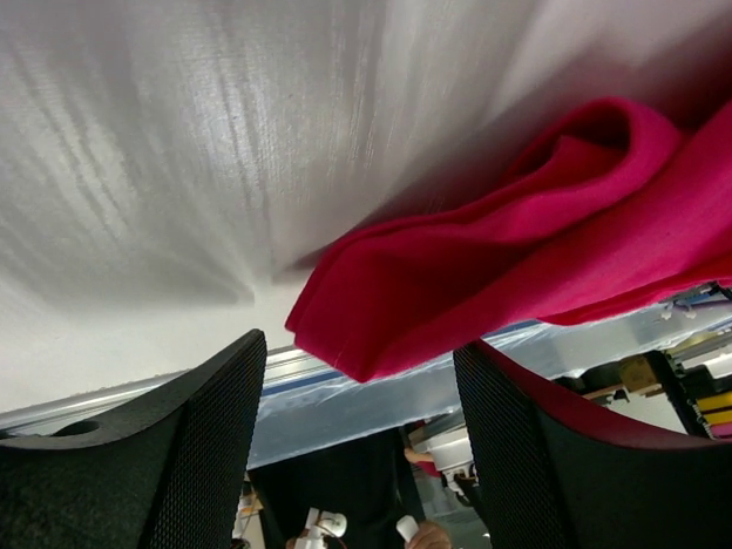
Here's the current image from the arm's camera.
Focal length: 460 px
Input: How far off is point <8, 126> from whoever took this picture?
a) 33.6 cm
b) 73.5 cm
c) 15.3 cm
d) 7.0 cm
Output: d) 7.0 cm
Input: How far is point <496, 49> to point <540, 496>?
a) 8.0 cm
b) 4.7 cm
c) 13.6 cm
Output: a) 8.0 cm
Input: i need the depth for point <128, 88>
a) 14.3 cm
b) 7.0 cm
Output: b) 7.0 cm
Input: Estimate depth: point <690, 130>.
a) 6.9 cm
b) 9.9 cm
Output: b) 9.9 cm
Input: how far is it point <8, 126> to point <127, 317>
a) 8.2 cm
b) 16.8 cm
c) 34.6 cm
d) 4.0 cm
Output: a) 8.2 cm
